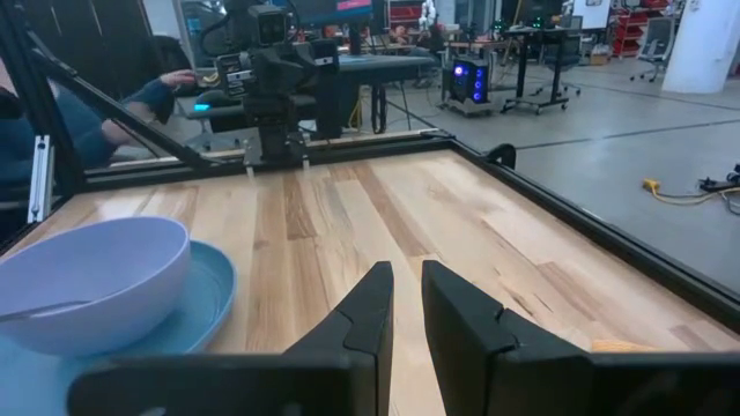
Q1. So which is further, the surface at (87, 347) or the surface at (137, 183)?
A1. the surface at (137, 183)

Q2. So which is further, the surface at (700, 84) or the surface at (604, 342)?
A2. the surface at (700, 84)

Q3. So which is further, the surface at (31, 61) or the surface at (446, 27)?
A3. the surface at (446, 27)

Q4. Could you estimate how far the surface at (667, 376) is from the camera? No need to be exact.
A4. approx. 0.04 m

Q5. What's the straight distance from the surface at (667, 376) over to the surface at (31, 61)? No need to be exact.
A5. approx. 0.80 m

Q6. how far is it the surface at (87, 347) to the surface at (604, 342)
No need to be exact.
A6. approx. 0.39 m

Q7. I'd like to know the distance between the surface at (700, 84) and the surface at (446, 27). No need to be exact.
A7. approx. 3.20 m

